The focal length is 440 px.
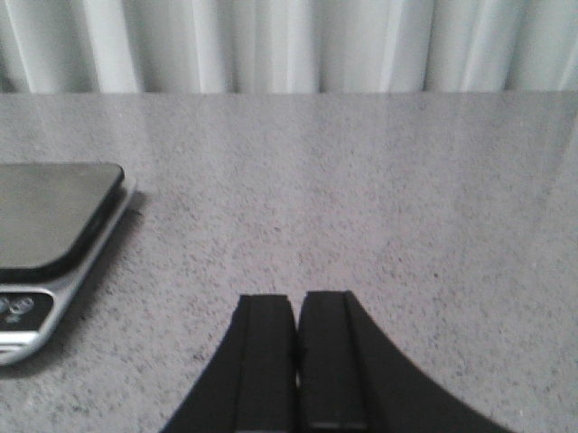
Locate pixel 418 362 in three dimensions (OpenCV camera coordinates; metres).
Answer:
(0.074, 0.087, 0.249)

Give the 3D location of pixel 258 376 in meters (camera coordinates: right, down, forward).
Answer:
(-0.005, 0.030, 0.079)

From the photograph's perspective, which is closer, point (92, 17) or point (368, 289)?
point (368, 289)

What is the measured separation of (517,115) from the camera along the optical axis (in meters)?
0.57

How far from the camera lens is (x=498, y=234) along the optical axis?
0.35 meters

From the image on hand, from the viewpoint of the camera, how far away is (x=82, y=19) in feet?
2.09

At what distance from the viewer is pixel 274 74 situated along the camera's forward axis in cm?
66.5

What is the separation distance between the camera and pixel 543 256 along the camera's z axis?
32.7 cm

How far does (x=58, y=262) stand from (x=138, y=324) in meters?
0.06

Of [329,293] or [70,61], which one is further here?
[70,61]

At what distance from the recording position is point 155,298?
29.5 cm

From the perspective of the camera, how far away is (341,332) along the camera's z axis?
0.09m

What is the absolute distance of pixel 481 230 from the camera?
356 mm

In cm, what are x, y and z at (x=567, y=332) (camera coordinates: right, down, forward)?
(16.7, 7.5, 26.6)

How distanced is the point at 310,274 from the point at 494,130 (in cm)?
34.4

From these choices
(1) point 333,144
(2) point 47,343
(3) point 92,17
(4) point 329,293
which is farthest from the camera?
(3) point 92,17

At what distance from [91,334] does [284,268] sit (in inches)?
5.10

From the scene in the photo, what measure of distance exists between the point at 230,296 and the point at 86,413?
0.10 metres

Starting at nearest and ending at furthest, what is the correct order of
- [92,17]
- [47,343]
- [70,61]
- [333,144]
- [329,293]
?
[329,293], [47,343], [333,144], [92,17], [70,61]

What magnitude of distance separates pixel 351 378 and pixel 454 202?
1.123 ft

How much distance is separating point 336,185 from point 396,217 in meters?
0.07

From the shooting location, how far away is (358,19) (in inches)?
24.56
